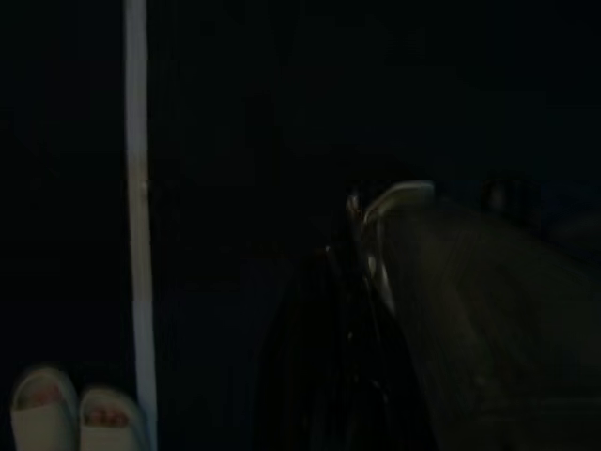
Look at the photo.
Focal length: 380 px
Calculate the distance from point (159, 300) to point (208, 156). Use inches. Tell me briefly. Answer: Roughly 8 in.
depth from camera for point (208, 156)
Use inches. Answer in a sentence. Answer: Point (208, 156) sits about 20 in away.
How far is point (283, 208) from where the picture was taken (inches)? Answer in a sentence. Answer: It's roughly 20 in from the lens.
